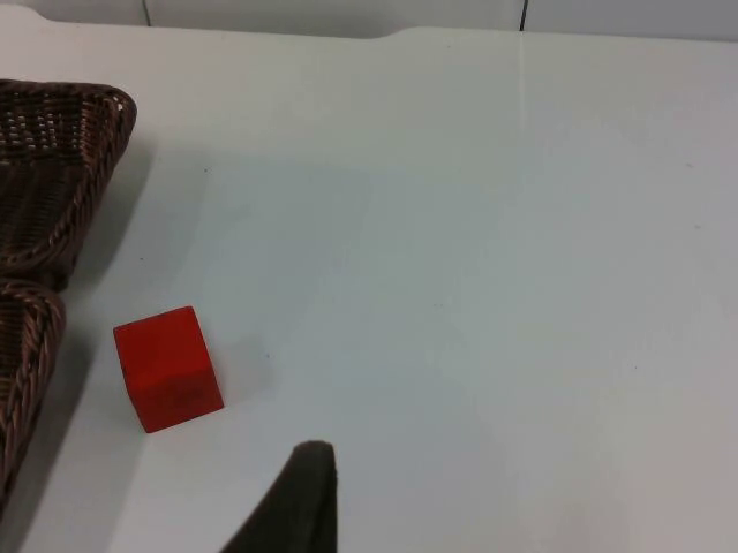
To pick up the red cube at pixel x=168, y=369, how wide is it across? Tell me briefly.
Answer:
I'd put it at 47 mm.
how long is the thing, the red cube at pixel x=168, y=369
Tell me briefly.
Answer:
Maybe 67 mm.
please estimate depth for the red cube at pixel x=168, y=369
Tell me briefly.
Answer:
Roughly 398 mm.
